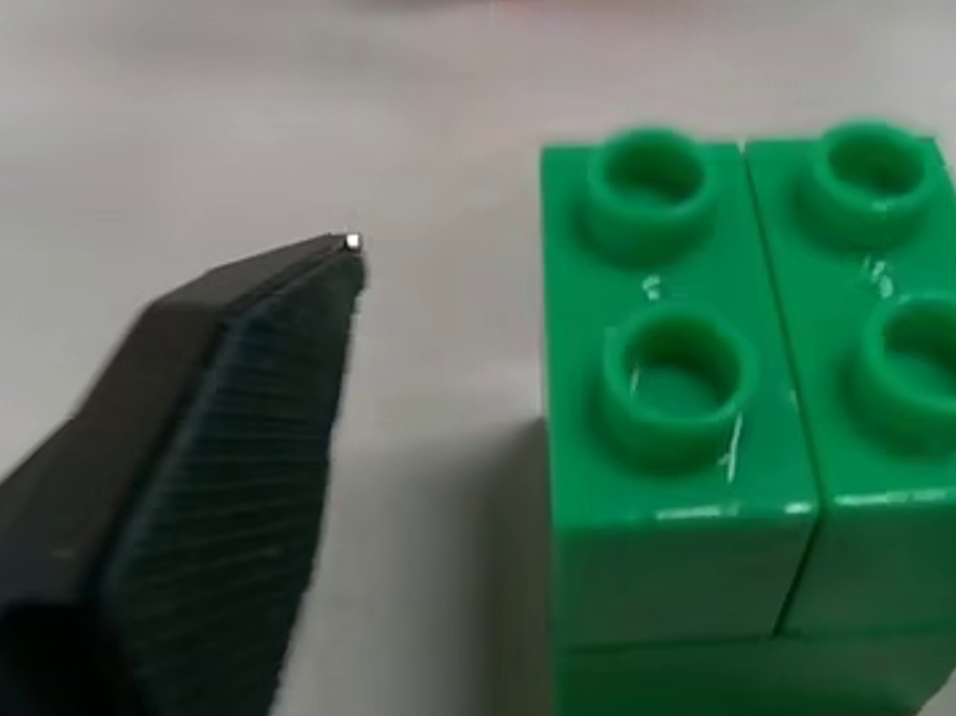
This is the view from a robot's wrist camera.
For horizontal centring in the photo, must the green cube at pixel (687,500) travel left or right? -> Left.
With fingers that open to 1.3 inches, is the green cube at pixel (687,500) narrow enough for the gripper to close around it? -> Yes.
